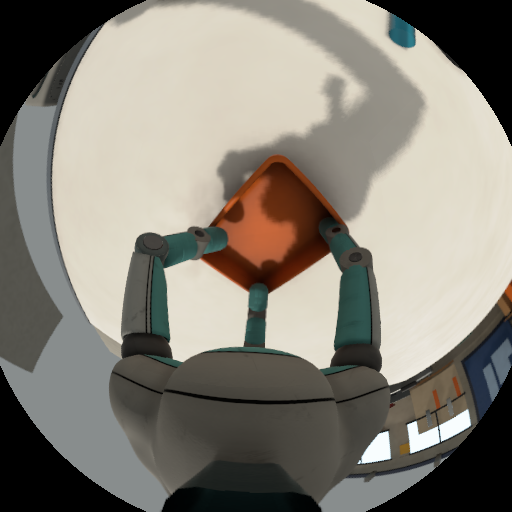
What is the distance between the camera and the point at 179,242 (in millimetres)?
102

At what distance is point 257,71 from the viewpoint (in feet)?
0.29

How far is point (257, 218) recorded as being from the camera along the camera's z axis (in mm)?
169

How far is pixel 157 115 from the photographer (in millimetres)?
113

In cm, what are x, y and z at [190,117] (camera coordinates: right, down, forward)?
(-6.6, -14.0, 11.9)

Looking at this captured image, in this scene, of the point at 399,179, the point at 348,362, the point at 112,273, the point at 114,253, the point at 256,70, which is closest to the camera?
the point at 348,362

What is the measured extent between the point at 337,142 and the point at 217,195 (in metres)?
0.14

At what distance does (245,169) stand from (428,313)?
1.990ft

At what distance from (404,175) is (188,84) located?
264 mm

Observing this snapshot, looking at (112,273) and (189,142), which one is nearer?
(189,142)

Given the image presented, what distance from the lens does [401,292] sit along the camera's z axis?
0.780 ft

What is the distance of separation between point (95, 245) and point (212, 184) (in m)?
0.27

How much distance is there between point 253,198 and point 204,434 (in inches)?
6.50

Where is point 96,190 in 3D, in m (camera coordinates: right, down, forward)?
(-0.243, -0.100, 0.158)

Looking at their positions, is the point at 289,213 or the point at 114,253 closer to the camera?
the point at 289,213

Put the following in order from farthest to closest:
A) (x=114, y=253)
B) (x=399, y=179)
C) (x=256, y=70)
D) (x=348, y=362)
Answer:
(x=114, y=253)
(x=399, y=179)
(x=256, y=70)
(x=348, y=362)

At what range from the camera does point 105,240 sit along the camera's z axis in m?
0.21

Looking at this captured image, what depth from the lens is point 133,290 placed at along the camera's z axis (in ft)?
0.20

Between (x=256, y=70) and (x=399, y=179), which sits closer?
(x=256, y=70)

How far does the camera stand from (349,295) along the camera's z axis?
0.07 m

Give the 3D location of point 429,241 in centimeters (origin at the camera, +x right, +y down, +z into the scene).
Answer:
(29.1, -2.4, 17.2)

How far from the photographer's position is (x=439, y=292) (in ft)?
0.79

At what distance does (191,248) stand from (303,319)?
0.25 m
